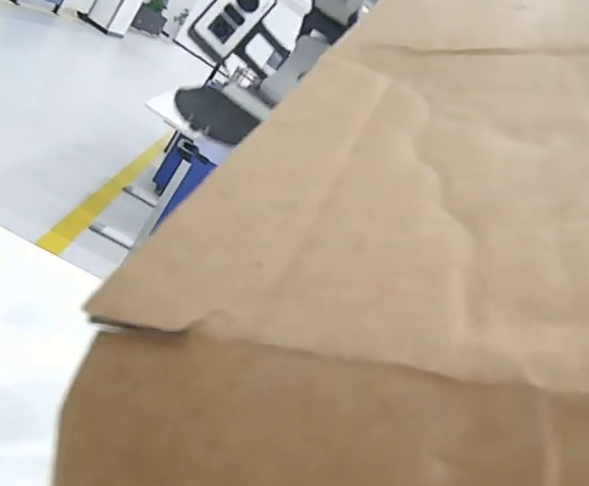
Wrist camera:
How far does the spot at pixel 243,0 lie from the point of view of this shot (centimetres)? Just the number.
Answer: 36.3
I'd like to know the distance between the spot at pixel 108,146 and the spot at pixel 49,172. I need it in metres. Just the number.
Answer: 0.931
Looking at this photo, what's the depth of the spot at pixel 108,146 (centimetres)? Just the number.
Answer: 361.3
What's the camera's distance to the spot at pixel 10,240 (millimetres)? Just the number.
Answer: 645
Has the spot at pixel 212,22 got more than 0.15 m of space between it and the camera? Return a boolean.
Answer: true
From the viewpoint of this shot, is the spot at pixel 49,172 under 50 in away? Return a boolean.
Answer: false
